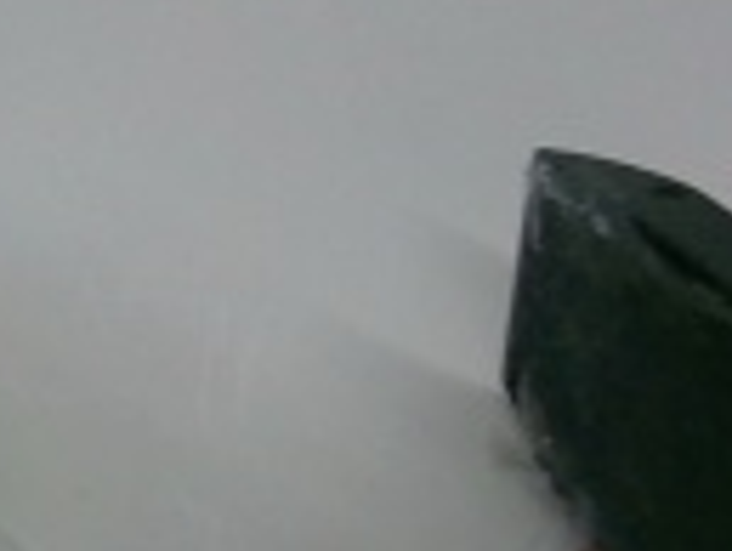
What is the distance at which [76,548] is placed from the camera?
3.46 inches

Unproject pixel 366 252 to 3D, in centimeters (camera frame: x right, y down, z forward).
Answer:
(0.0, -0.2, 12.0)

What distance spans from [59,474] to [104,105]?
0.06 m

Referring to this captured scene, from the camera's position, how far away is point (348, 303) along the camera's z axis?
112mm

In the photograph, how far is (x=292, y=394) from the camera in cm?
10.2

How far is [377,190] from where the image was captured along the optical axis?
131 mm

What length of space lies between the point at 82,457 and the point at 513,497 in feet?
0.10

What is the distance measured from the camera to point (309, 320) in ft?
0.36

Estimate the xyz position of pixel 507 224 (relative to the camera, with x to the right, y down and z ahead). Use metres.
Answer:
(0.013, -0.005, 0.127)

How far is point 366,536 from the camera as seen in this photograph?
93 millimetres

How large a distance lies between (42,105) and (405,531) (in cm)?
7.1

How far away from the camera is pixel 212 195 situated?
0.13 m

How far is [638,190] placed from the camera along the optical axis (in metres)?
0.10

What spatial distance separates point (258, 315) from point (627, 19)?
8.3 centimetres

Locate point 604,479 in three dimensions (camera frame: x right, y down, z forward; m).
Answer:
(0.015, 0.013, 0.092)

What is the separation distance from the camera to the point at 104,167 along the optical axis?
5.10 inches

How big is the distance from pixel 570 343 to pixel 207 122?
5.9cm
